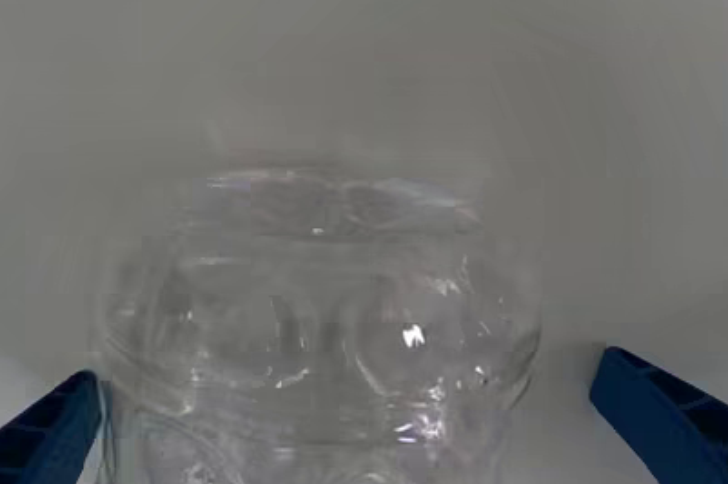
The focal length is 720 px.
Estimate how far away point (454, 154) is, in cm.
13.1
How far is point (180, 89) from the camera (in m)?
0.132
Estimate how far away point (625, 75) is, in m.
0.126
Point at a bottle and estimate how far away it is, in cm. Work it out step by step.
Pixel: (304, 434)
Opposite edges: (103, 459), (494, 470)
Apparent size = √((494 − 103)² + (470 − 459)²) = 391 px
True size ≈ 7.9 cm
Depth = focal length × true size / apparent size = 720 × 7.9 / 391 = 14.5 cm
